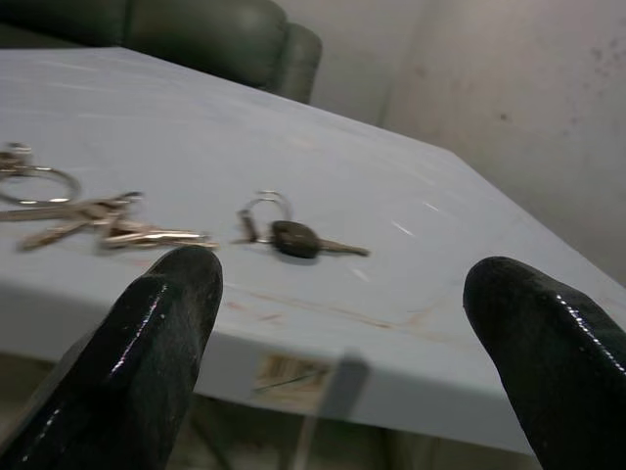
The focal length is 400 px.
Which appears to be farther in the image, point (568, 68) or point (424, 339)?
point (568, 68)

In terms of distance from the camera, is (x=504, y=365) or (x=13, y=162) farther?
(x=13, y=162)

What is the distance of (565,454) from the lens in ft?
0.223

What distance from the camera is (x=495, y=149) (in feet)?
3.027

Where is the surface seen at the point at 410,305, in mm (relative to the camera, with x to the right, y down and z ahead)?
(56, 43, 239)

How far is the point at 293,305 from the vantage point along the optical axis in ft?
0.679

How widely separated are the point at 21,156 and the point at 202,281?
231 millimetres

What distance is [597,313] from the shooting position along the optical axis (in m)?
0.071

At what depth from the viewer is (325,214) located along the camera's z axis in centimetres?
32.5

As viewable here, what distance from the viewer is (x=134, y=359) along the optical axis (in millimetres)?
60

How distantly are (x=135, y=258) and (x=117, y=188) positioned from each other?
79 millimetres

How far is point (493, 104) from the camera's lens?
0.969 meters

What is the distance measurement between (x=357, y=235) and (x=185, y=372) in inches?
9.34

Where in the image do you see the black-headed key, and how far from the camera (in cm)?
(294, 238), 25.0 cm

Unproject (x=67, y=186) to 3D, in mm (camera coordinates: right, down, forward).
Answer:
(-149, -28, 237)

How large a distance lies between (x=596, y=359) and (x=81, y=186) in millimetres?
264

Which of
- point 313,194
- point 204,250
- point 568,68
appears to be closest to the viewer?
point 204,250

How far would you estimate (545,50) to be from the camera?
0.860m
